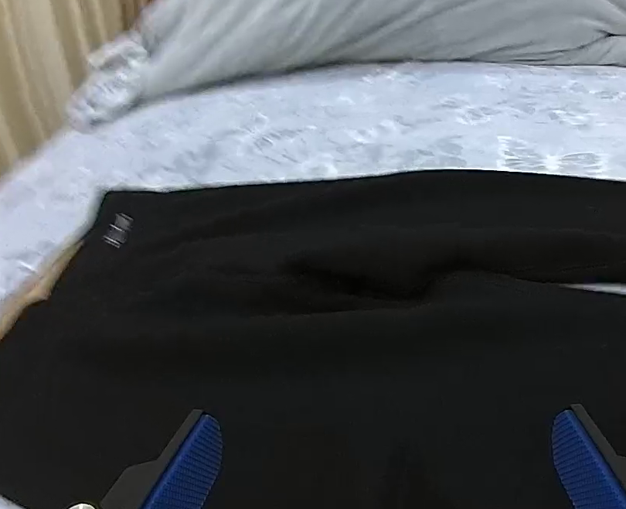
I want to know how far pixel (613, 388) is from the camera. Answer in a sentence. From where the picture was taken, pixel (613, 388) is about 215 mm away.
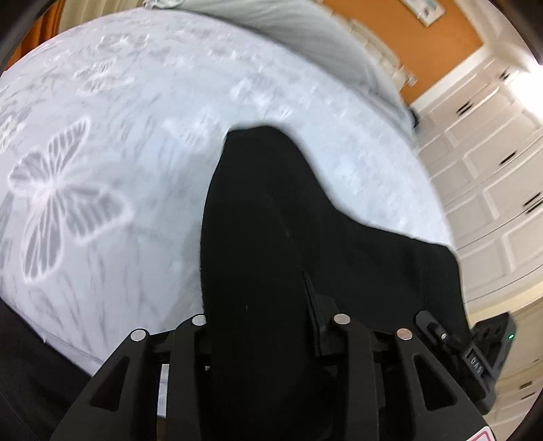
I want to know how far pixel (141, 92) is from the camera. Answer in a sentence. From where the picture was taken, pixel (141, 92) is about 186 mm away.
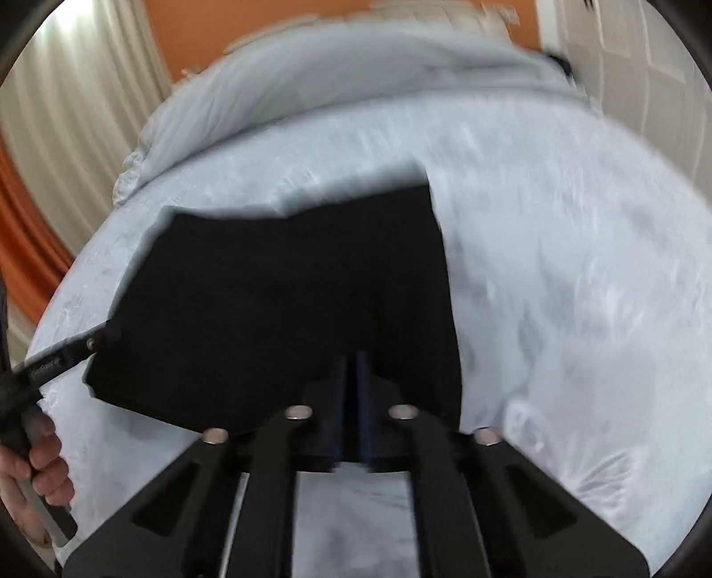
I want to know how far pixel (469, 125) is from the camera. Answer in a sentence. From where the picture was taken, pixel (469, 125) is about 421 mm away.
